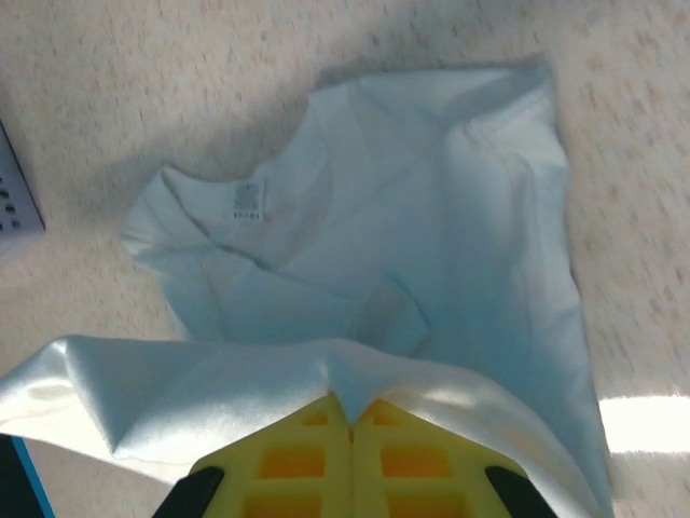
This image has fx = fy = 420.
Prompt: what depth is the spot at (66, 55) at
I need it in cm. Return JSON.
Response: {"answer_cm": 32.9}

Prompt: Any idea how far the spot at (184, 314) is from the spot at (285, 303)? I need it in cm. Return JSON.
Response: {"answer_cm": 10.2}

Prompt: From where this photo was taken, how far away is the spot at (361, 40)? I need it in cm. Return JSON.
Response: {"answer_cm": 21.0}

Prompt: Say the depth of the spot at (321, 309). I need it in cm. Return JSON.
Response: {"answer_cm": 26.4}

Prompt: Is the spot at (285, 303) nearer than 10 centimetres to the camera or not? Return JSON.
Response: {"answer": false}

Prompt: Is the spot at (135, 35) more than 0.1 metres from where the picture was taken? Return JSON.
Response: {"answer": true}

